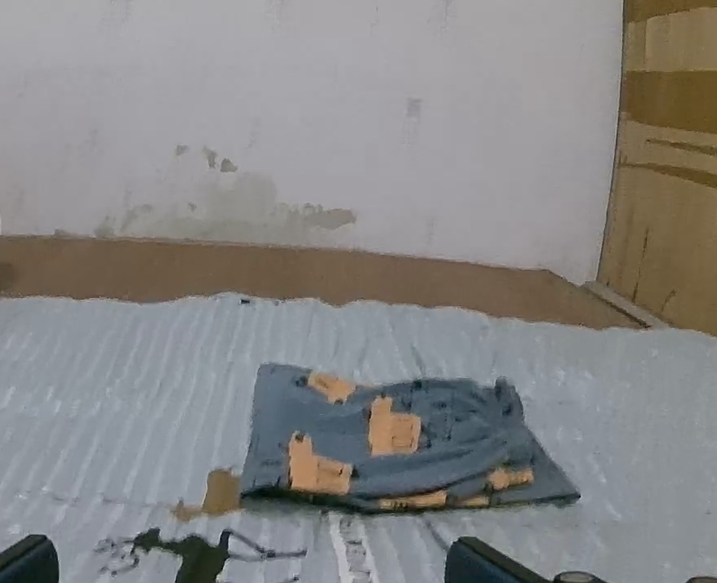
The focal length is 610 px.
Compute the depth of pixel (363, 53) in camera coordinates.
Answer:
The depth is 155.5 centimetres.
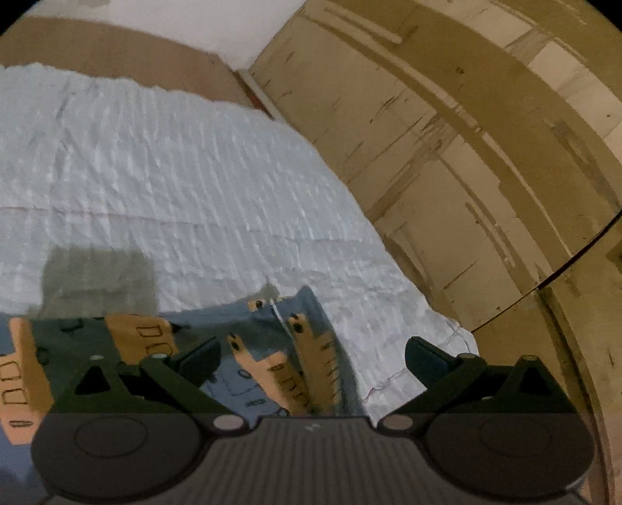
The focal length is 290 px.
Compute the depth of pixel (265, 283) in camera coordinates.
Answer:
The depth is 28.4 centimetres.
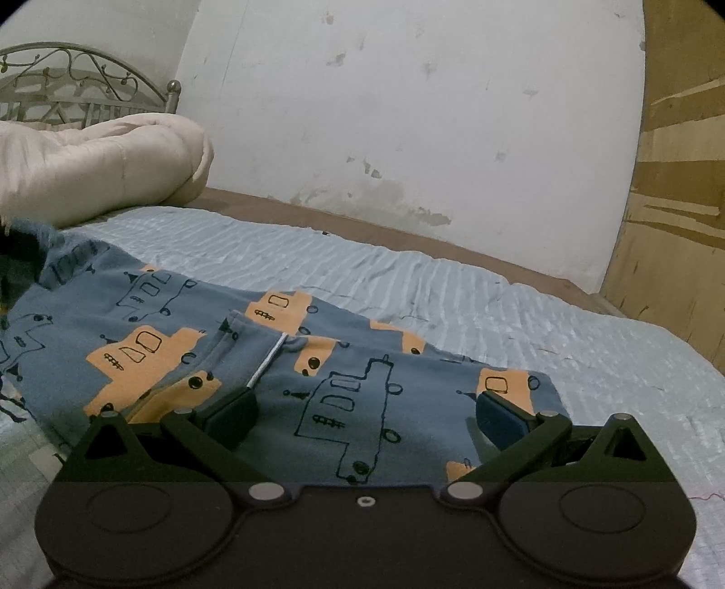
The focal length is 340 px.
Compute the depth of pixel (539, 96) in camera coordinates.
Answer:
The depth is 107.1 centimetres.
